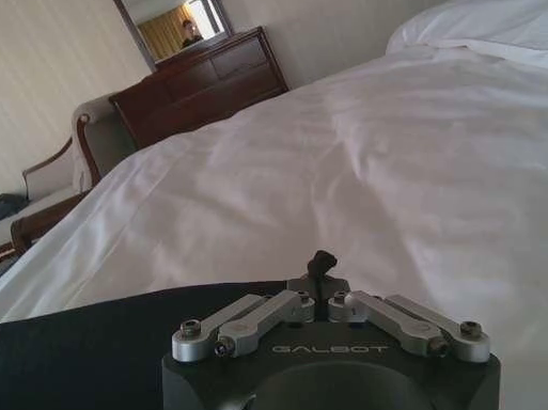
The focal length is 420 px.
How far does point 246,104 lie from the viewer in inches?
114.19

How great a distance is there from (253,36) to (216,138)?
1.838 metres

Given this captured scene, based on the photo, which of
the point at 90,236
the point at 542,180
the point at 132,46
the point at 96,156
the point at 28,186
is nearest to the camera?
the point at 542,180

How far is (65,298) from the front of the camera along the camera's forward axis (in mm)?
553

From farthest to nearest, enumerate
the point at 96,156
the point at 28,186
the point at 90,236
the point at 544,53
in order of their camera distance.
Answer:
the point at 28,186 > the point at 96,156 > the point at 90,236 > the point at 544,53

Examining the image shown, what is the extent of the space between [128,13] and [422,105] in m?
3.064

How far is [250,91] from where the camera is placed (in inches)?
112.84

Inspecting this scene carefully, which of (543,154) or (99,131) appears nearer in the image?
(543,154)

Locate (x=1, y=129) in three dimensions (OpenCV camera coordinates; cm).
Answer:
(-224.1, -62.4, 351.9)

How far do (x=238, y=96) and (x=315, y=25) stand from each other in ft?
2.859

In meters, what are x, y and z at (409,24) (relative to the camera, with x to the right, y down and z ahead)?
(0.409, -0.547, 1.220)

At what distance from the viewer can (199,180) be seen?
0.801 metres

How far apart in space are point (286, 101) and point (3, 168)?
3379 millimetres

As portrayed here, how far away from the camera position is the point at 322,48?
3.189 metres

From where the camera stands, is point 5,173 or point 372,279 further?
point 5,173

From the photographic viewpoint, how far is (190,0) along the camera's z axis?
3.054 meters

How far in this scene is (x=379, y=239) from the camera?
383 millimetres

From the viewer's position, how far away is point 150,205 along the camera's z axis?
77.2 cm

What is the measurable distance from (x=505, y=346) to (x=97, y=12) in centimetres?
358.9

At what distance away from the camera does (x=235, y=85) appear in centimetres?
285.9

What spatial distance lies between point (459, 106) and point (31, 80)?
11.943 feet

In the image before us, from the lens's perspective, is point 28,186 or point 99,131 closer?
point 99,131

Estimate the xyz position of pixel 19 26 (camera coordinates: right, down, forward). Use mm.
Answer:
(-1922, -1358, 3196)
